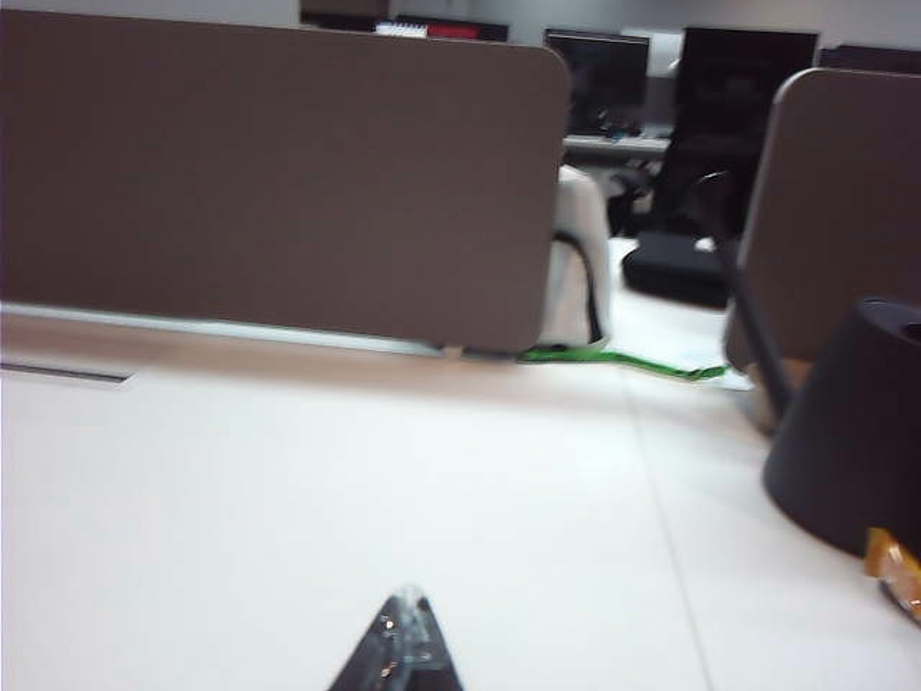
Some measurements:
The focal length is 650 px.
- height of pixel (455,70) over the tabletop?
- 31.5 cm
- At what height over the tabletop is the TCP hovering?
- 24.7 cm
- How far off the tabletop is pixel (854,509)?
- 3.7 cm
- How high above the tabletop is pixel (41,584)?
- 0.0 cm
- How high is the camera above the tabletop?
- 31.9 cm
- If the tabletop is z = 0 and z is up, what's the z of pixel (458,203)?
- 18.8 cm
